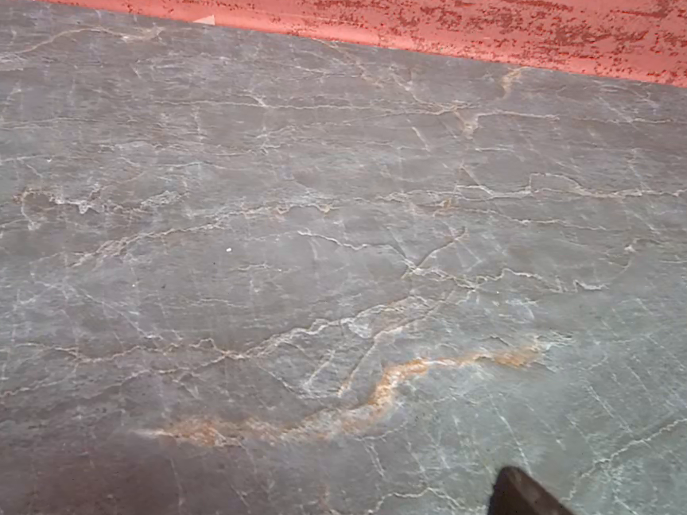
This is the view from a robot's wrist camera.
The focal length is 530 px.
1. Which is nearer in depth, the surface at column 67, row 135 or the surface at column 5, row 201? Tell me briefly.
Going with the surface at column 5, row 201.
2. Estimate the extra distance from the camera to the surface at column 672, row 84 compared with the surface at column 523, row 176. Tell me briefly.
Close to 0.150 m.
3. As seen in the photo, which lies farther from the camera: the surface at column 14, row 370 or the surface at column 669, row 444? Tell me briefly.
The surface at column 669, row 444 lies farther out.
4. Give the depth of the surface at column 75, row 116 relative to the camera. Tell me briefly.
Estimated at 0.291 m.
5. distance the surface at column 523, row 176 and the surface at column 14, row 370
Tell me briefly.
I'd say 0.293 m.
